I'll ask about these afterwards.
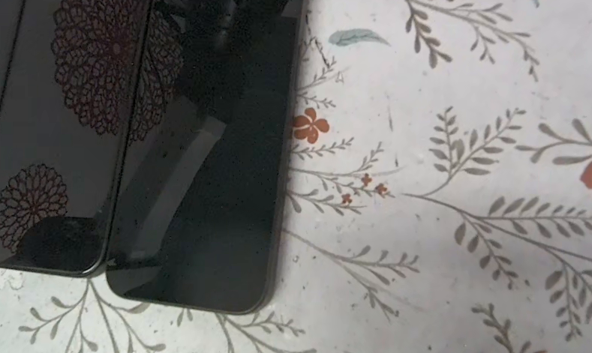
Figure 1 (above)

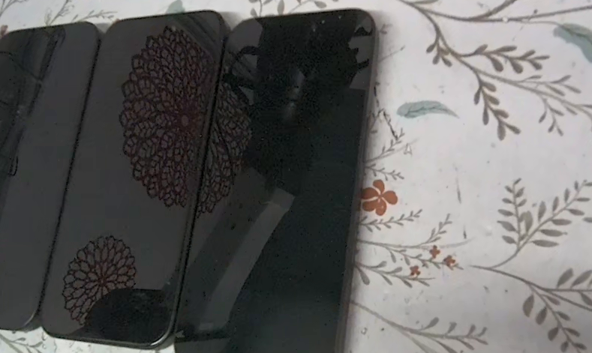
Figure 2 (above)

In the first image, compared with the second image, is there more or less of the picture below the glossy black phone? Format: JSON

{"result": "more"}

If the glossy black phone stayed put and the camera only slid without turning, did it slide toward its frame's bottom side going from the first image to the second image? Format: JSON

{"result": "no"}

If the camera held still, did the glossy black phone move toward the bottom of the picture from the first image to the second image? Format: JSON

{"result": "yes"}

